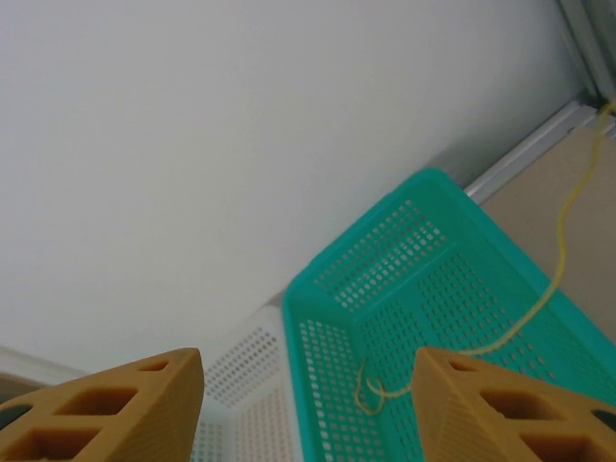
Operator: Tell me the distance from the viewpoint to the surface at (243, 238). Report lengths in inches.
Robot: approximately 23 inches
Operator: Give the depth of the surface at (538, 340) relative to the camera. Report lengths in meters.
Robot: approximately 0.35 meters
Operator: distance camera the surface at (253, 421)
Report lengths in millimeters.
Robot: approximately 571 millimeters
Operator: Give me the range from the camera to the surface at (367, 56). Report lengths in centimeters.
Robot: approximately 45 centimeters
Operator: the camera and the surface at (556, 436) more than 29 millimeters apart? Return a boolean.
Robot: true
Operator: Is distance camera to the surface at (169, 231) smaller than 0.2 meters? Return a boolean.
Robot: false
